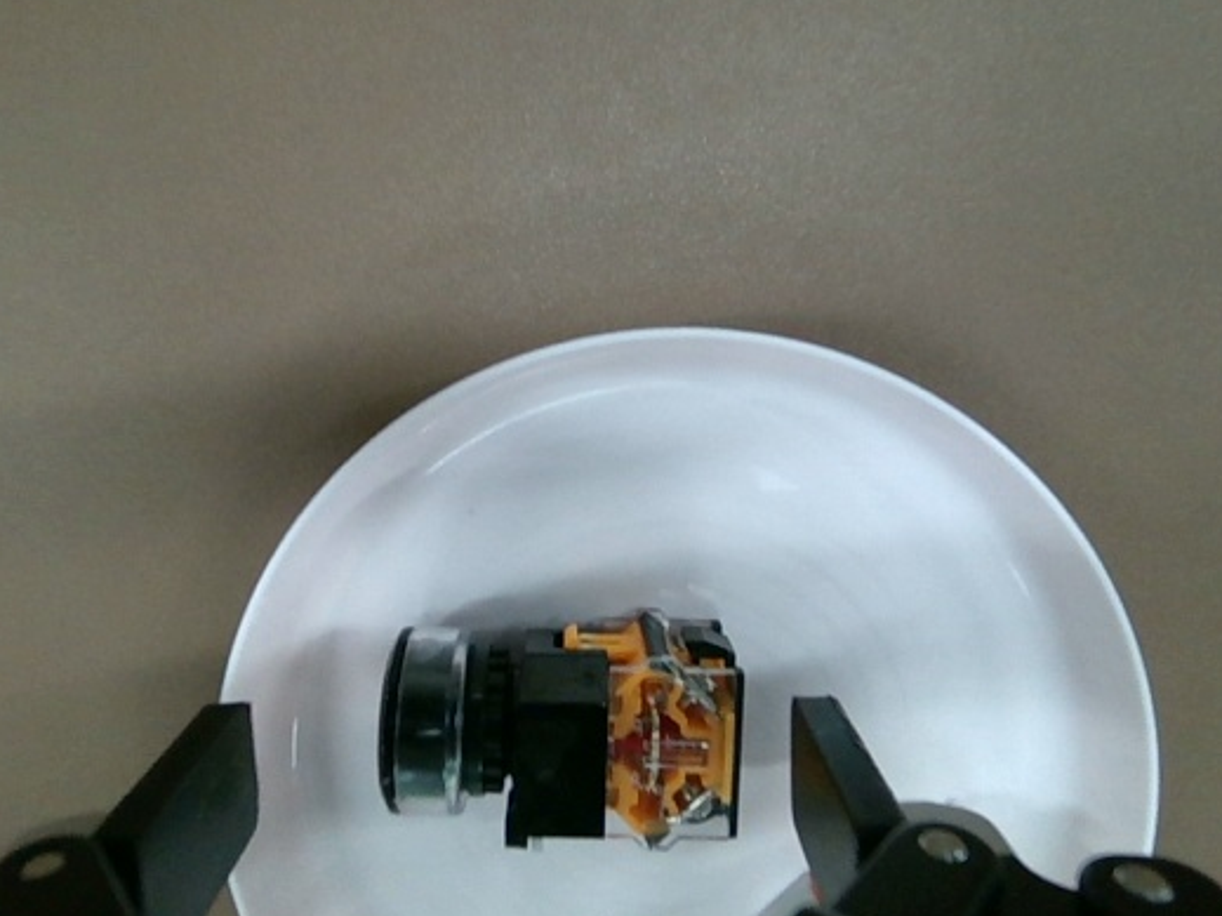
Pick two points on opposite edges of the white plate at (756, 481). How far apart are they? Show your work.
Real size ≈ 17.5 cm
Edge pixels: (238, 638), (1131, 638)
Size in pixels = 1131 - 238 = 893 px
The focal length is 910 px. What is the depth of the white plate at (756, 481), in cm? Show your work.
Distance = focal length * real size / size in pixels = 910 * 17.5 / 893 = 17.8 cm
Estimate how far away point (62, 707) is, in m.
0.20
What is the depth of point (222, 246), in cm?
18.8
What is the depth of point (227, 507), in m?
0.19
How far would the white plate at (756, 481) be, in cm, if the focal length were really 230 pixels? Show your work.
Distance = focal length * real size / size in pixels = 230 * 17.5 / 893 = 4.5 cm
